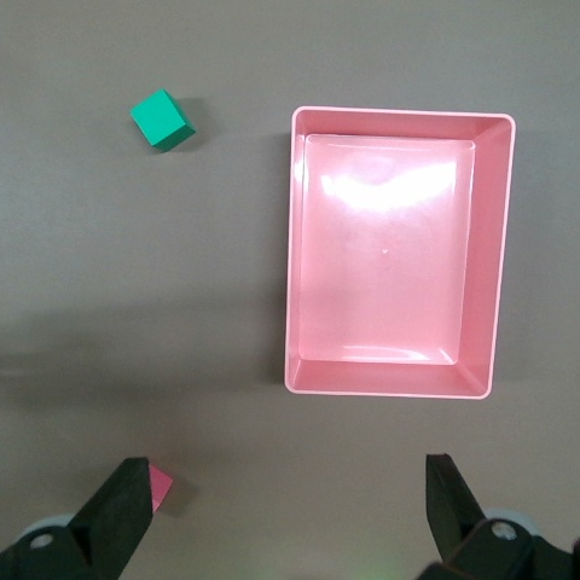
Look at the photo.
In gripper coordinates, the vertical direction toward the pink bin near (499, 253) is up.
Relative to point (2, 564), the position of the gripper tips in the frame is higher.
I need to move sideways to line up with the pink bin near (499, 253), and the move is 218 mm right.
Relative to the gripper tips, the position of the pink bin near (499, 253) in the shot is higher.
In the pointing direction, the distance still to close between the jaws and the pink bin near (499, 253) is 370 mm.
